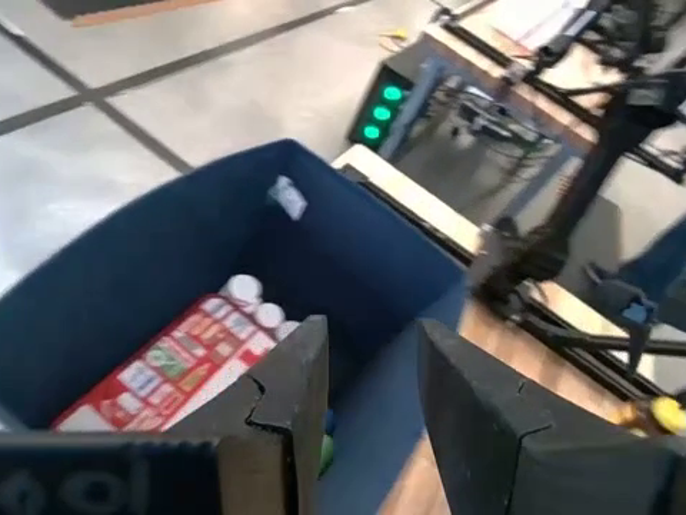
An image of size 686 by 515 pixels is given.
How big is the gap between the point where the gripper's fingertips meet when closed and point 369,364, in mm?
511

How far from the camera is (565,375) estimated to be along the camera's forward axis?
0.854 meters

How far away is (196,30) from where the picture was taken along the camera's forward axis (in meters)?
2.806

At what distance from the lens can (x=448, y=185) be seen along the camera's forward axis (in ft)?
8.085

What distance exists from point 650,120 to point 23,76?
2.357 metres

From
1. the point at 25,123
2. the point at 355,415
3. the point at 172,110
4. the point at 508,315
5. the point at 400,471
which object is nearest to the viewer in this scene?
the point at 400,471

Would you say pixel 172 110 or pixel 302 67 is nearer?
pixel 172 110

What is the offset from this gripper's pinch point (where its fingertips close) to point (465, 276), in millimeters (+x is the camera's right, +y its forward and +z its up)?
(124, 395, -1)

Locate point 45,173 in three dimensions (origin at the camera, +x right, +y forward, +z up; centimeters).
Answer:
(-111.4, 170.4, 31.2)

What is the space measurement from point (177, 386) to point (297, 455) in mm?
460

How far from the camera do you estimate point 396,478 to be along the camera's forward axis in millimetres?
332

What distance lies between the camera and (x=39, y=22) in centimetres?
230.1

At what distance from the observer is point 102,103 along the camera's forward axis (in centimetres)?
209.8

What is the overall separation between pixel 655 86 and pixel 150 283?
688 mm

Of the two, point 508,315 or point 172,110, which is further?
point 172,110

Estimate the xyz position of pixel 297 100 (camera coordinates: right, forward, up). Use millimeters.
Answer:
(-263, 2702, 911)

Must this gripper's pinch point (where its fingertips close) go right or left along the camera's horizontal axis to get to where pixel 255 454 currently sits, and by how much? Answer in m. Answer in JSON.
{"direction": "left", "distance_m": 0.018}

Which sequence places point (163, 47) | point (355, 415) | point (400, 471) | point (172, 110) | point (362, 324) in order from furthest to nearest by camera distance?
point (163, 47) > point (172, 110) > point (362, 324) > point (355, 415) > point (400, 471)

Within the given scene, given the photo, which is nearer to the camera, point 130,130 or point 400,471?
point 400,471

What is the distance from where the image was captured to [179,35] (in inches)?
106.96

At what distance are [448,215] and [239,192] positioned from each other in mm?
596

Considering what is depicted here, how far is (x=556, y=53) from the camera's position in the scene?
1.655 meters

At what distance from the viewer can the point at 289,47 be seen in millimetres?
3089

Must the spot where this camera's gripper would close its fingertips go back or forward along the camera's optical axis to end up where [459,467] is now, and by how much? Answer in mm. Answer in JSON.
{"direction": "back", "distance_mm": 31}

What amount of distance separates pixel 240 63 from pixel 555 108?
1.838 meters

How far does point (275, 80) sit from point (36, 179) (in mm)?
1523

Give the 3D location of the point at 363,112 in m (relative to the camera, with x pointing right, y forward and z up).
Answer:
(0.110, 2.484, 0.774)
